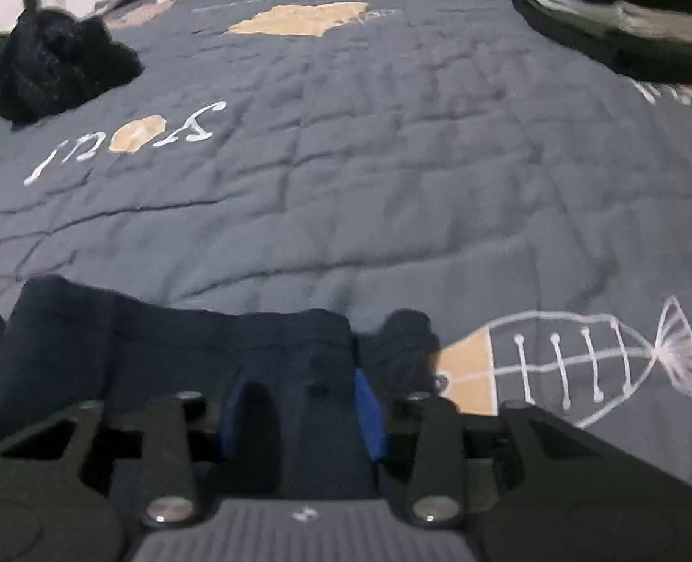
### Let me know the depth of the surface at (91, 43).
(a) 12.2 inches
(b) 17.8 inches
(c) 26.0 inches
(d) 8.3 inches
(b) 17.8 inches

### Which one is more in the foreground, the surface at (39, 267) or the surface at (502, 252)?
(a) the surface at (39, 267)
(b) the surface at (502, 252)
(b) the surface at (502, 252)

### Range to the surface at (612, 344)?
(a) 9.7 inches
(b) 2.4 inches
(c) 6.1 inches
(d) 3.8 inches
(c) 6.1 inches

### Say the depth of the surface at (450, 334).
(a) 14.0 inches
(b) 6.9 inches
(b) 6.9 inches

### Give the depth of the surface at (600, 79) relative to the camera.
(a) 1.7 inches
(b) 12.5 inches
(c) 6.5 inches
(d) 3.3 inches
(b) 12.5 inches

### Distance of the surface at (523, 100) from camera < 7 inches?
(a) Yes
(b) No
(b) No

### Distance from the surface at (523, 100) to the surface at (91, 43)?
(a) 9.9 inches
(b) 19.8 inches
(b) 19.8 inches

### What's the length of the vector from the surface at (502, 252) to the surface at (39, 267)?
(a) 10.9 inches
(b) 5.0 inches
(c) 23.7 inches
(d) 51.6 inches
(a) 10.9 inches

